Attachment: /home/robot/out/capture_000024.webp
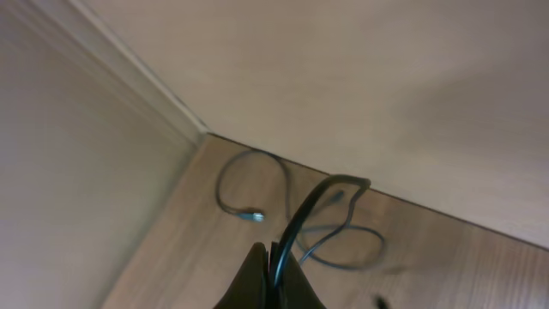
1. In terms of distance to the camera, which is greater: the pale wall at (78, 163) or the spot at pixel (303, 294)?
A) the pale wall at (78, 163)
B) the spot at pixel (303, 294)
A
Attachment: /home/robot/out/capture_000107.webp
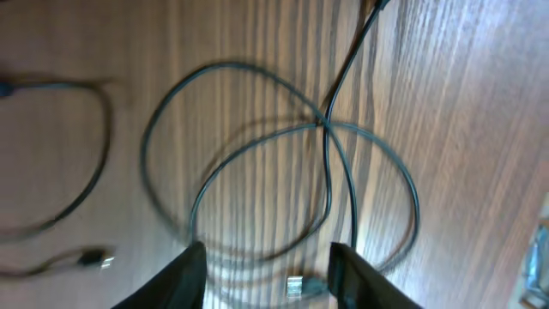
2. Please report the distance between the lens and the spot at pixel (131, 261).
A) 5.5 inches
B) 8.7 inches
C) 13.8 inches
B
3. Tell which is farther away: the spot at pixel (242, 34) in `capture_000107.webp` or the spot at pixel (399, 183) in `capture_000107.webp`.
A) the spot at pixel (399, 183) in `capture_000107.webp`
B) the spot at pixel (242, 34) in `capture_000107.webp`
A
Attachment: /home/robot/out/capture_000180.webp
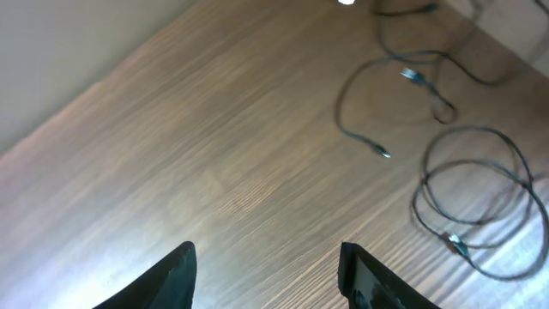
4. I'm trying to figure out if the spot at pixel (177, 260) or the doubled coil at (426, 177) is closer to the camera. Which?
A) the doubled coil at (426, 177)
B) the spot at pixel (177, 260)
B
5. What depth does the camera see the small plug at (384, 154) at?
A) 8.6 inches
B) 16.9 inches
B
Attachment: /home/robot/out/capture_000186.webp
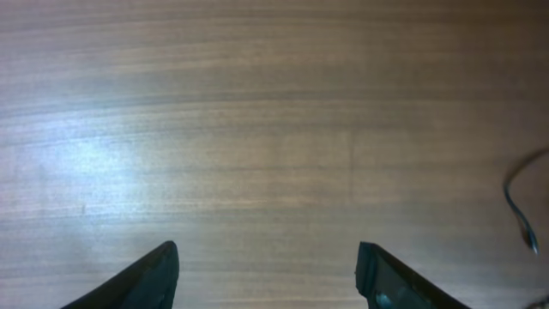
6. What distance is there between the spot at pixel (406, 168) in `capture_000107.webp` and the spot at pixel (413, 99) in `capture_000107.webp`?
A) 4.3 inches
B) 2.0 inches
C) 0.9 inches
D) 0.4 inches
B
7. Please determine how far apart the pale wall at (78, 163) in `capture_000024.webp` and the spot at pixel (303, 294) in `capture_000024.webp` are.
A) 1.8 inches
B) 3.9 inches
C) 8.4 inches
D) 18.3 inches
D
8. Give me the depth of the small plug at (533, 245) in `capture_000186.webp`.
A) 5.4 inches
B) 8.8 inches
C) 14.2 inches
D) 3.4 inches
C
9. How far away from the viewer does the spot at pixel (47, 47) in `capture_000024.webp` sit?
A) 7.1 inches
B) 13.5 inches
B
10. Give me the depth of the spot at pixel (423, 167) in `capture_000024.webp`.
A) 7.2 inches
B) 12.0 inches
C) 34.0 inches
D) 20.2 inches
B
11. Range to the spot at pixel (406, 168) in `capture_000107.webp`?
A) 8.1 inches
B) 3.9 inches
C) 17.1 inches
A
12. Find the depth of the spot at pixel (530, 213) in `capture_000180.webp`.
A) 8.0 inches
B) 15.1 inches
B
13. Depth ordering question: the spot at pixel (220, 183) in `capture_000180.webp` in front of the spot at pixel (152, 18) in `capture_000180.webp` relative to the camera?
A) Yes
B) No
A
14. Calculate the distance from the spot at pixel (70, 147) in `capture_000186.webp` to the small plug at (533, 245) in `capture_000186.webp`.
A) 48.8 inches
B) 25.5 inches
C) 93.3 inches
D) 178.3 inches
B
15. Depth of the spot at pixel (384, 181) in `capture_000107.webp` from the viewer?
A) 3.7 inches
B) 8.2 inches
B
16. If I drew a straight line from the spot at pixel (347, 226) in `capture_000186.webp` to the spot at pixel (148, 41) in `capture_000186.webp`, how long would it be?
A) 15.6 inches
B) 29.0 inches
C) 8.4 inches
A
